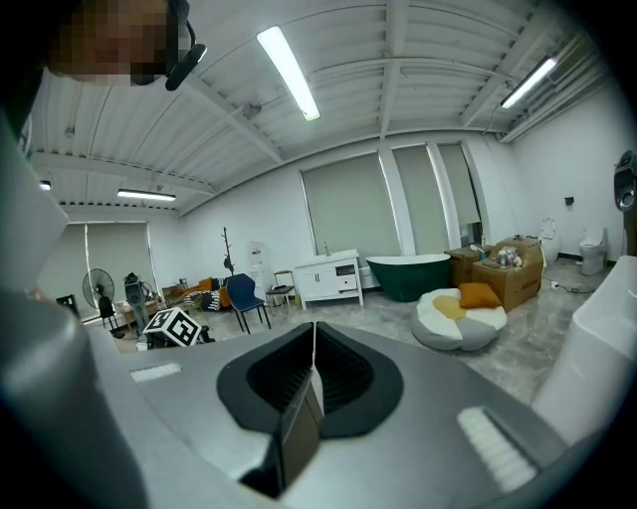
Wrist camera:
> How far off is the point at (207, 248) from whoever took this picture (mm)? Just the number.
3462
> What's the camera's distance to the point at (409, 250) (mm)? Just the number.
2314
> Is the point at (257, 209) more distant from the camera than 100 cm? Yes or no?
yes
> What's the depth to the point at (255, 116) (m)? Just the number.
1.545
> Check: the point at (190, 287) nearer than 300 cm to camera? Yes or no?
no
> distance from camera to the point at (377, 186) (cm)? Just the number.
248.6
